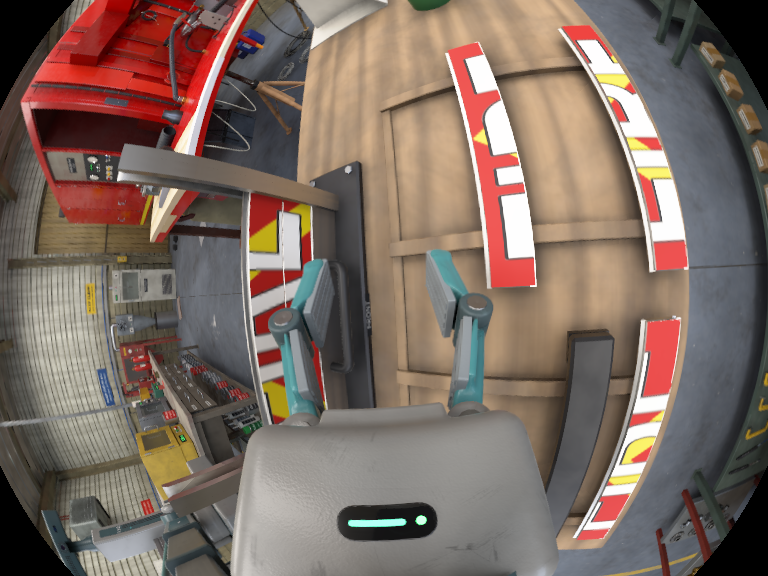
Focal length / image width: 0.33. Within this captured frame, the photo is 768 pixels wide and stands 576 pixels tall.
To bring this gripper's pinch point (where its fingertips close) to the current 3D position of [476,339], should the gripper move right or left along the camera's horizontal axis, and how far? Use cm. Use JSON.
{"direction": "right", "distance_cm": 3.6}

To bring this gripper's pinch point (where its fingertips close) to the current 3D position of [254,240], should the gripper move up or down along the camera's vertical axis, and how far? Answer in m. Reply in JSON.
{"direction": "up", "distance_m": 0.042}

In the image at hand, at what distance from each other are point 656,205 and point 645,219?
1.8 centimetres

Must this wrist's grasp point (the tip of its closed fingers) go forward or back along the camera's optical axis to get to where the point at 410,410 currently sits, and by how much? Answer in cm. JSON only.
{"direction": "back", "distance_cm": 7.7}

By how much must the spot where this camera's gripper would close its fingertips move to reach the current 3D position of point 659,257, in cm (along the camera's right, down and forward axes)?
(22.7, -2.3, -1.8)

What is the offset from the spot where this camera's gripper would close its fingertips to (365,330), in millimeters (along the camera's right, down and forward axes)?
(-19, 51, 154)

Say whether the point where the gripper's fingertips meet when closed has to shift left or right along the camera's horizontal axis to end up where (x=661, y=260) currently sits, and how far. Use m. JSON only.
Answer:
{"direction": "right", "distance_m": 0.229}

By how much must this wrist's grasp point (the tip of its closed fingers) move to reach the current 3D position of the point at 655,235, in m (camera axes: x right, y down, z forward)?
(0.224, -0.041, -0.017)

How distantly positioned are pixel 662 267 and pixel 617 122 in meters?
0.134

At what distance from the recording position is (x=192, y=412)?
120.1 centimetres

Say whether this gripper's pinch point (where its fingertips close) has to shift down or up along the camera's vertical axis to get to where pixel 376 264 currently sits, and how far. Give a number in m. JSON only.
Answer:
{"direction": "up", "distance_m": 0.025}

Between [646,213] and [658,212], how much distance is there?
0.042 ft

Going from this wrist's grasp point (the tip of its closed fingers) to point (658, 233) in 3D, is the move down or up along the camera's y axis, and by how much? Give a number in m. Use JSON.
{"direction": "up", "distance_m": 0.043}

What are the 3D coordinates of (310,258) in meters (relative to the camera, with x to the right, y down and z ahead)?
(-0.081, -0.033, 0.272)

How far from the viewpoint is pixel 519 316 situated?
0.690ft

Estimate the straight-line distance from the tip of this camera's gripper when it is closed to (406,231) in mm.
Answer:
147

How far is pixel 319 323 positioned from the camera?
0.381ft

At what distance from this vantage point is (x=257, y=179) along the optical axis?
0.670 ft

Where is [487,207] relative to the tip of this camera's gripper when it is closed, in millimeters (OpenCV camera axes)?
(92, -68, 64)

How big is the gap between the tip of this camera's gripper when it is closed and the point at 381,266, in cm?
15.3
